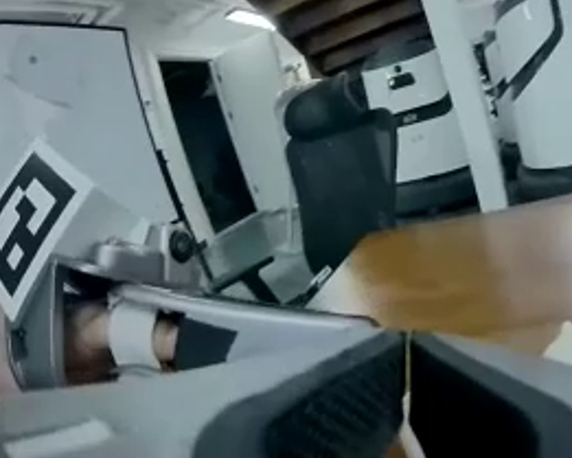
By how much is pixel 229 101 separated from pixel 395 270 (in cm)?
405.6

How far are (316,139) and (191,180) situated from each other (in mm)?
3103

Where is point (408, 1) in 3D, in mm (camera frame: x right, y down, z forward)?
(896, -1880, 2181)

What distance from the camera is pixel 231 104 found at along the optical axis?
410.6 centimetres

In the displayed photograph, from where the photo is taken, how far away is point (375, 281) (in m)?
0.511

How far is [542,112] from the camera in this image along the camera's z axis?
3.415 feet

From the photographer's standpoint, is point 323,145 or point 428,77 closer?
point 323,145

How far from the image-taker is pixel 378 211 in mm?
977

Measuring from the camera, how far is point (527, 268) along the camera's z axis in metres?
0.349

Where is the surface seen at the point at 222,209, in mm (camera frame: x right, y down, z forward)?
(-788, -234, 4295)

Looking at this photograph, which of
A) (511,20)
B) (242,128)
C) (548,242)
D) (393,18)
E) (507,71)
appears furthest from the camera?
(242,128)

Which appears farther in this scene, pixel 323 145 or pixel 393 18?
pixel 393 18

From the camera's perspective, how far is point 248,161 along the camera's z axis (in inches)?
168.93

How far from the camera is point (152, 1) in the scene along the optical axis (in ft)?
8.887

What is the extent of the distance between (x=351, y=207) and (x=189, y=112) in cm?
351.8

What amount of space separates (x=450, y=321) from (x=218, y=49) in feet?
14.716

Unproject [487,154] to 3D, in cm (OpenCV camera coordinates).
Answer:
(74.8, -27.0, 105.9)

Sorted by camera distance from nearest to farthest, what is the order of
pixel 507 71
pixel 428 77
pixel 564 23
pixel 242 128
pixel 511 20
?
pixel 564 23 < pixel 511 20 < pixel 507 71 < pixel 428 77 < pixel 242 128

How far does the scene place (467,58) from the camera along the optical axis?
98.1cm

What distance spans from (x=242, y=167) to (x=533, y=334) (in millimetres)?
4334

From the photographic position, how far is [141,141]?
4.795 feet

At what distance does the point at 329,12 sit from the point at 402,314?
2.783m
